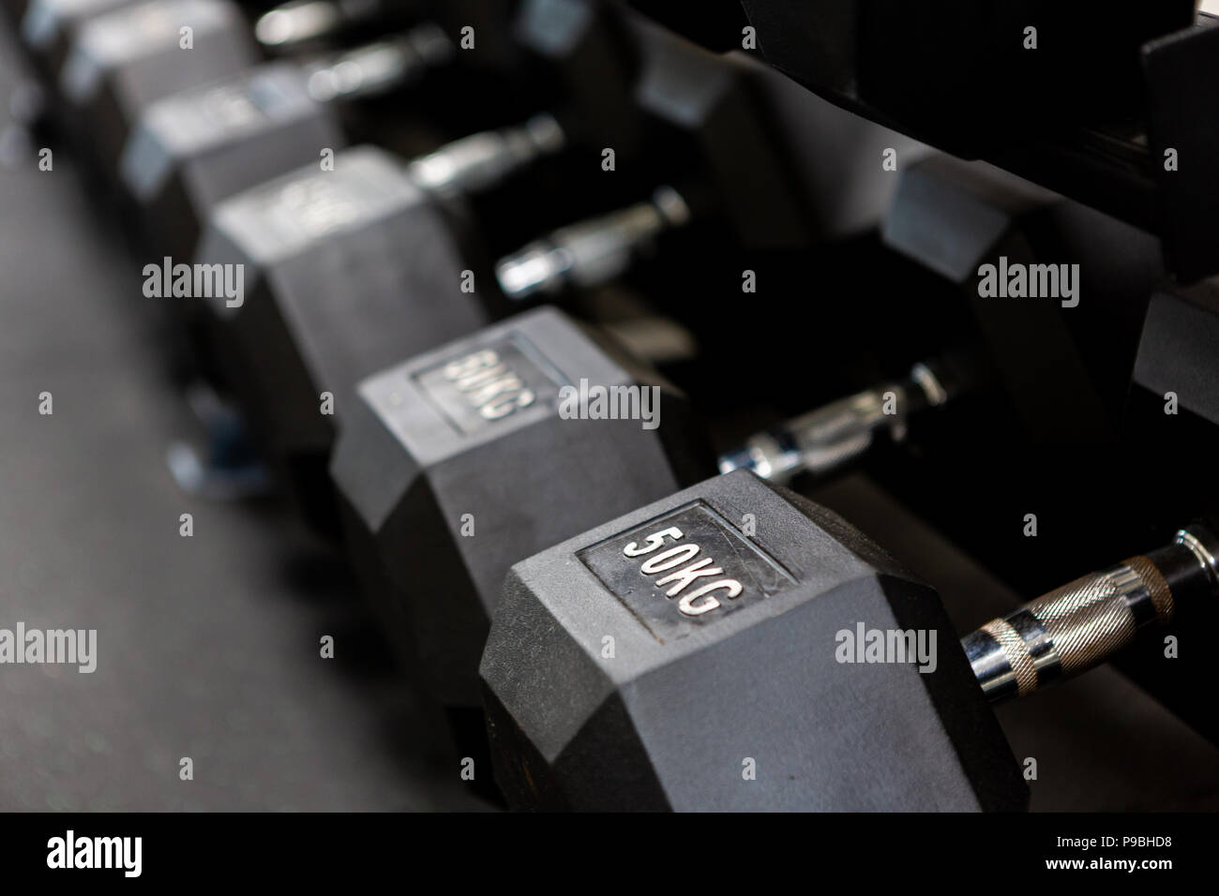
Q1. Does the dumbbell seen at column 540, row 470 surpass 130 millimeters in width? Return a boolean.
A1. true

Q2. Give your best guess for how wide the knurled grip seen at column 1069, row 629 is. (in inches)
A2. 1.4 inches

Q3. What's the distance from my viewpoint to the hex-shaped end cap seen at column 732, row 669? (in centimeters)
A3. 74.3 centimeters

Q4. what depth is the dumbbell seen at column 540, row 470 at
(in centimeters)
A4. 90.4 centimeters

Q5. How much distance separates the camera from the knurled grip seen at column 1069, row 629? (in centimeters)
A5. 82.5 centimeters

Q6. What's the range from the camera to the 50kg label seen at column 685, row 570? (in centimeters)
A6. 78.7 centimeters

